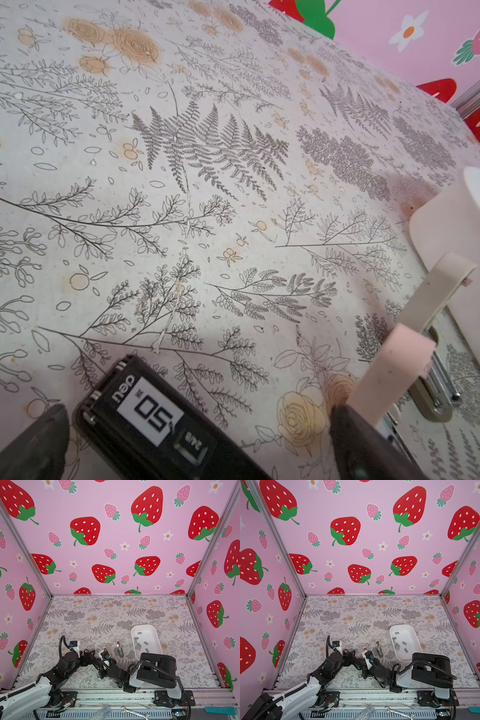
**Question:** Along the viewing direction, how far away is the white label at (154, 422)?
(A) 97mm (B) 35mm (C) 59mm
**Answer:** (A) 97mm

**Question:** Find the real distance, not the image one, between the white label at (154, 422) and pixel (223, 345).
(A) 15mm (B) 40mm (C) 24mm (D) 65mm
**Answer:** (D) 65mm

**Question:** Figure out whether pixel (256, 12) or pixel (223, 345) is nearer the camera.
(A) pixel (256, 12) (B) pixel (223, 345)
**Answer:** (B) pixel (223, 345)

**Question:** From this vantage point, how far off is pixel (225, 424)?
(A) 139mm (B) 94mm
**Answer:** (A) 139mm

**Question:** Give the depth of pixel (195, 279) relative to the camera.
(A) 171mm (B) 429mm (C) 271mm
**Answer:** (A) 171mm

